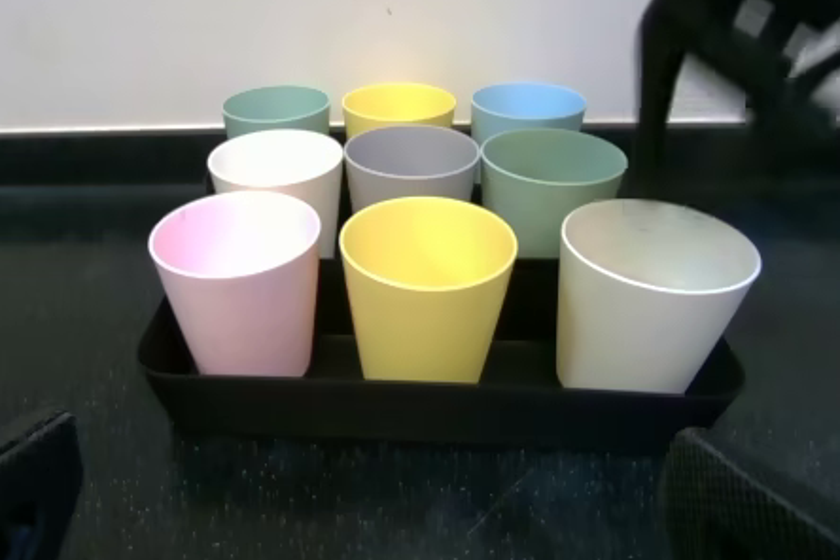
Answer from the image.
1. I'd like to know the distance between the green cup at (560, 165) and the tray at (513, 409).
approx. 161 mm
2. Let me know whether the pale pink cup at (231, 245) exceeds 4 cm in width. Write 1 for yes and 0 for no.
1
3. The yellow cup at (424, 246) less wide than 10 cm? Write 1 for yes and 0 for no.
1
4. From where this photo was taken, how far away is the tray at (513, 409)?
approx. 261 mm
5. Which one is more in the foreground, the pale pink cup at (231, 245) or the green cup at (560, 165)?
the pale pink cup
